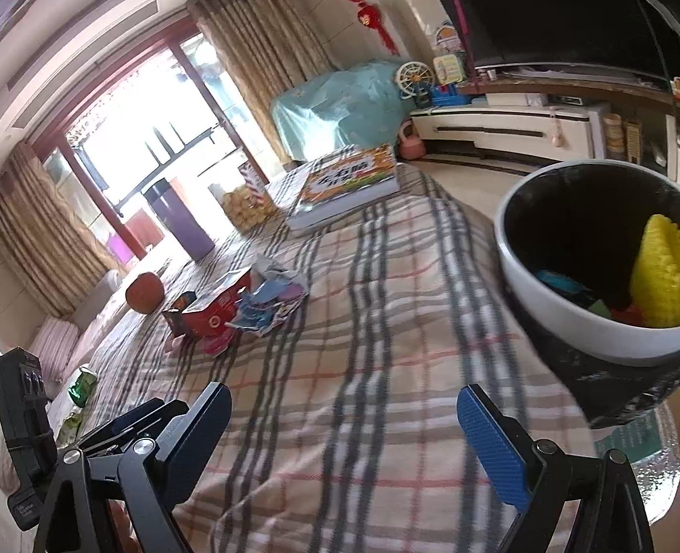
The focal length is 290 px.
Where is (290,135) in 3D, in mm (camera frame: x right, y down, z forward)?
(-398, -1156, 2178)

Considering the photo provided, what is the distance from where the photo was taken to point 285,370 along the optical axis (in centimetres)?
21.4

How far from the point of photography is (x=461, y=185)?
4.321 ft

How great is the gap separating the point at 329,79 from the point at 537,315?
2424 millimetres

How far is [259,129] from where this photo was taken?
2.276 m

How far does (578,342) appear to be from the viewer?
0.382ft

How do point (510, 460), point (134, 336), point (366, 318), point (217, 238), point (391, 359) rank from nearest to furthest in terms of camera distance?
point (510, 460), point (391, 359), point (366, 318), point (134, 336), point (217, 238)

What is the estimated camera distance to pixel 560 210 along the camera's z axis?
0.215m

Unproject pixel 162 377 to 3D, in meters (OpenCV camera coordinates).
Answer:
(-0.226, 0.122, 0.303)

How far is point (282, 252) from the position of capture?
37.0 centimetres

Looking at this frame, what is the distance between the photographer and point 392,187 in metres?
0.341

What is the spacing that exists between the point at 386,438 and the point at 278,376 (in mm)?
104

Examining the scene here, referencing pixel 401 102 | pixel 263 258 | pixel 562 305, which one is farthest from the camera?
pixel 401 102

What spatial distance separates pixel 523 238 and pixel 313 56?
286.2cm

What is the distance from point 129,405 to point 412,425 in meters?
0.375

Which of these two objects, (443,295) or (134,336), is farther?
(134,336)

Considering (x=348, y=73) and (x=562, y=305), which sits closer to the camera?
(x=562, y=305)

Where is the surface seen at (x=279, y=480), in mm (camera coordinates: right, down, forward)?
(-37, 123, 143)

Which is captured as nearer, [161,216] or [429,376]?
[429,376]

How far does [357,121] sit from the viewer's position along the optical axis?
162.5 cm

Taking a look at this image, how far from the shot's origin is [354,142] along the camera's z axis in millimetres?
1659

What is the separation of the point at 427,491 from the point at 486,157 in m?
1.684

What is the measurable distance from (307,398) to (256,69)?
2.711m
